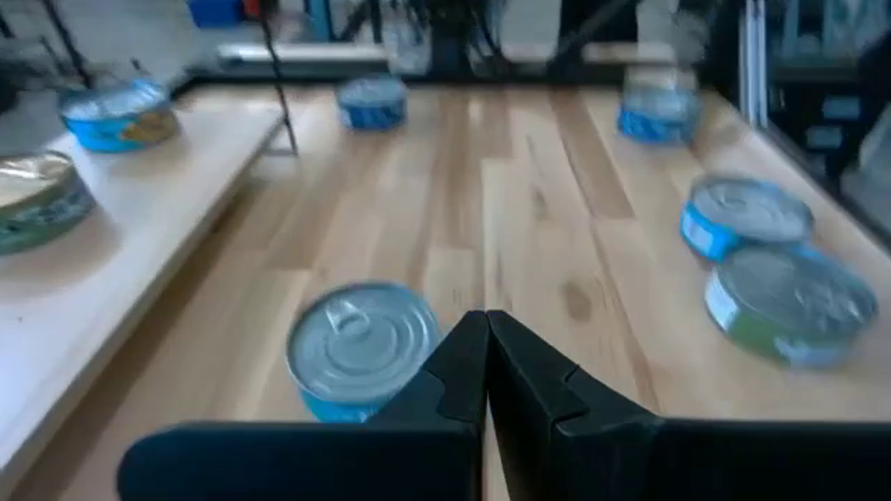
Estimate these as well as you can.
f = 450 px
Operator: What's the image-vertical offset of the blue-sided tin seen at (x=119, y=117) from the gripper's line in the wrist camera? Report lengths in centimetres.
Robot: up by 3.5
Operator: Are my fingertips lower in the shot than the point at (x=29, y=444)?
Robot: no
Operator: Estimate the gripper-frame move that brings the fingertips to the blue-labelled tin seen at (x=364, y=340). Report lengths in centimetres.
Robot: left by 5.8, then down by 7.6, then forward by 12.5
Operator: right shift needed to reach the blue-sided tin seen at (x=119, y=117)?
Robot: no
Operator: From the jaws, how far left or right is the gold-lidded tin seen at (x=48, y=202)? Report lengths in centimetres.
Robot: left by 28.2
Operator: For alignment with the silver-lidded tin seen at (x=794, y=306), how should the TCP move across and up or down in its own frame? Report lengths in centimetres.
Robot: right by 19.7, then down by 6.5
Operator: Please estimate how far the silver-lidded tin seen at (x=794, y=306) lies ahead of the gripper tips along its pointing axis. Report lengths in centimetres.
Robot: 14.5
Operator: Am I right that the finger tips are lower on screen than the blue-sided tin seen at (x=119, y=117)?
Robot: yes
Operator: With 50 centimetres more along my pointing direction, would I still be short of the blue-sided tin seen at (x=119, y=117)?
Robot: no
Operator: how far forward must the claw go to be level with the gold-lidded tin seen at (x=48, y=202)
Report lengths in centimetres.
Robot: 19.9
